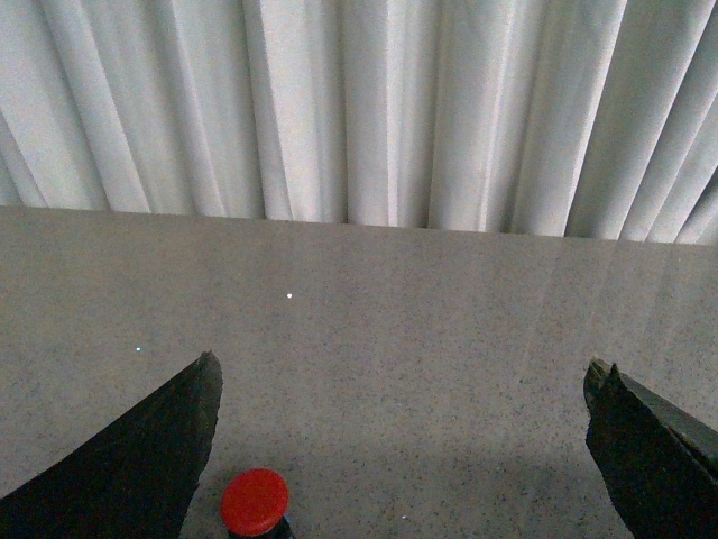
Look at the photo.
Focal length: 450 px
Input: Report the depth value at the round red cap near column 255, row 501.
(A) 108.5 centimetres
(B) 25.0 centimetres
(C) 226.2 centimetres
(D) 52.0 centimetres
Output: (B) 25.0 centimetres
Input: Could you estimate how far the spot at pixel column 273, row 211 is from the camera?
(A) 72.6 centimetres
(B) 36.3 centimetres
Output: (A) 72.6 centimetres
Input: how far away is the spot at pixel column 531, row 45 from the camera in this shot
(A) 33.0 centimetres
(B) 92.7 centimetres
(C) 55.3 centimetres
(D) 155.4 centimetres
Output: (C) 55.3 centimetres
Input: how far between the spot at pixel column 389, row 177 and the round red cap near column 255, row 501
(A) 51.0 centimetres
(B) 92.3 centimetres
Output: (A) 51.0 centimetres
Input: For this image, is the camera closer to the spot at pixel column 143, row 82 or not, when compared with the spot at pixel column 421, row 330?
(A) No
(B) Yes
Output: (A) No
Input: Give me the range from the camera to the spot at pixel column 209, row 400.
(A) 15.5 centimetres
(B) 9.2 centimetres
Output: (B) 9.2 centimetres
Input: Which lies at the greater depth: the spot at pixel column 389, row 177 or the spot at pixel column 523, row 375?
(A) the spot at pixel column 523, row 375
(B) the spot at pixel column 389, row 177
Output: (B) the spot at pixel column 389, row 177
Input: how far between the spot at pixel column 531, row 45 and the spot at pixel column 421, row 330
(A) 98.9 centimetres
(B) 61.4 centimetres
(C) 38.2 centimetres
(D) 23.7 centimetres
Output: (C) 38.2 centimetres
